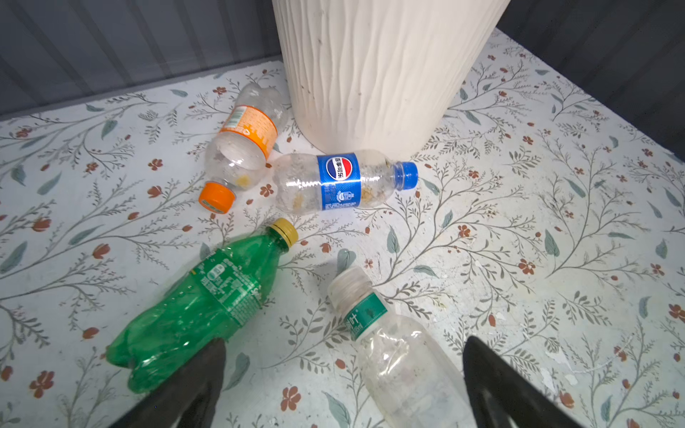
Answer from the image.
[request] If you read the image row by row starting at the bottom edge, which of the green bottle at (210, 304) or the orange cap at (217, 197) comes up first?
A) the green bottle
B) the orange cap
[reply] A) the green bottle
[request] The left gripper takes the green bottle at (210, 304) and the right gripper takes the orange cap at (217, 197), both held across their width. Which gripper is opened further, right arm or left arm?
A) left arm
B) right arm
[reply] A) left arm
